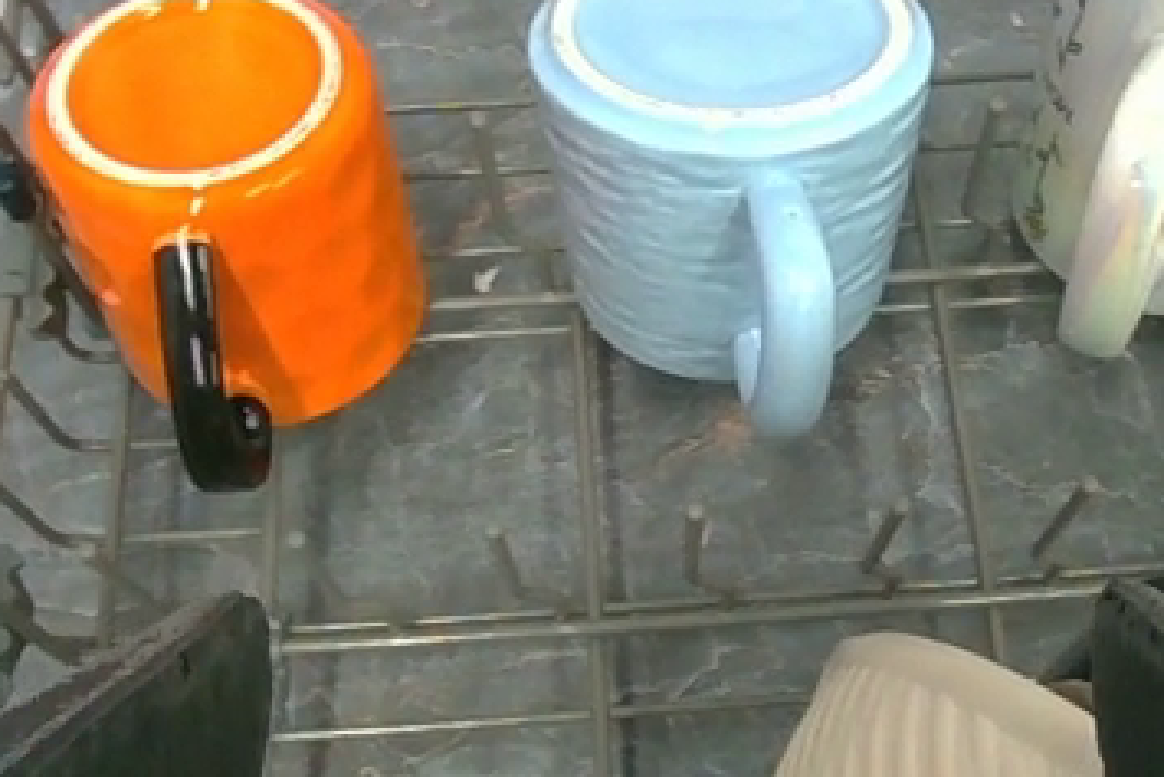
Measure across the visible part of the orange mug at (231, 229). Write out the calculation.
True size ≈ 8.1 cm
Opposite edges: (83, 281), (399, 171)
Size in the image = √((399 - 83)² + (281 - 171)²) = 335 px
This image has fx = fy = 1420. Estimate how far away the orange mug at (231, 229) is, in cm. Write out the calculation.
Depth = focal length · true size / size in the image = 1420 · 8.1 / 335 = 34.3 cm
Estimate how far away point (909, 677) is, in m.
0.264
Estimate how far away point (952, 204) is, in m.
0.474
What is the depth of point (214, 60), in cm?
35.0
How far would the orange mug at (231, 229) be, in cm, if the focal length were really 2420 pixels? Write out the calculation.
Depth = focal length · true size / size in the image = 2420 · 8.1 / 335 = 58.5 cm
